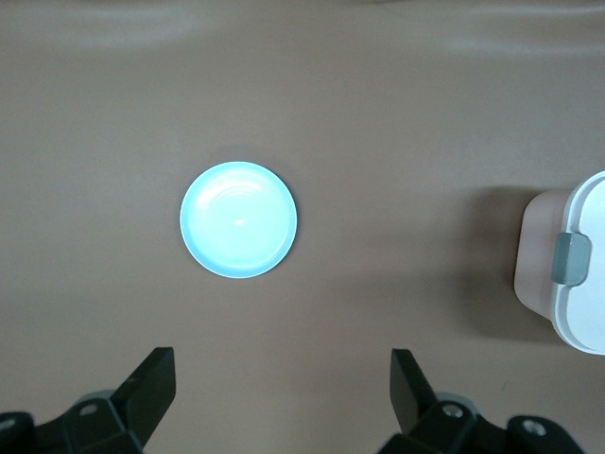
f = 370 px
In the end effector's frame, the light blue plate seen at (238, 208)'s up/down displacement from the approach line is 0.06 meters up.
Depth-wise, along the approach, the light blue plate lies in front of the fingers by 0.43 meters.
In this image, the light blue plate sits on the gripper's left.
